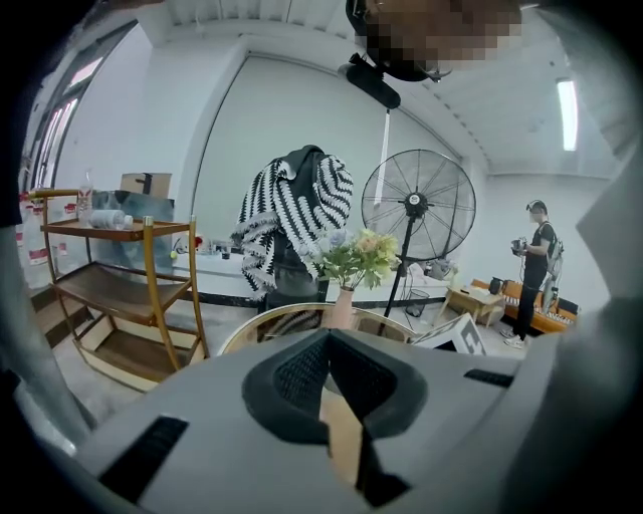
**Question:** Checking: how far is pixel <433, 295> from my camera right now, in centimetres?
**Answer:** Pixel <433, 295> is at a depth of 181 cm.

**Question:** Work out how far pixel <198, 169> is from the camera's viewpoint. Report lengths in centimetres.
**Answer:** In this image, the depth of pixel <198, 169> is roughly 95 cm.

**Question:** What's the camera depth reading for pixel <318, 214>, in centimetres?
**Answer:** In this image, the depth of pixel <318, 214> is roughly 68 cm.

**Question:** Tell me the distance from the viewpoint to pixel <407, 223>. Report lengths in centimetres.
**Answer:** Looking through the camera, pixel <407, 223> is about 94 cm away.

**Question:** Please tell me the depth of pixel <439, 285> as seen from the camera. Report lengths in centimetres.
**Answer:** Pixel <439, 285> sits 183 cm from the camera.

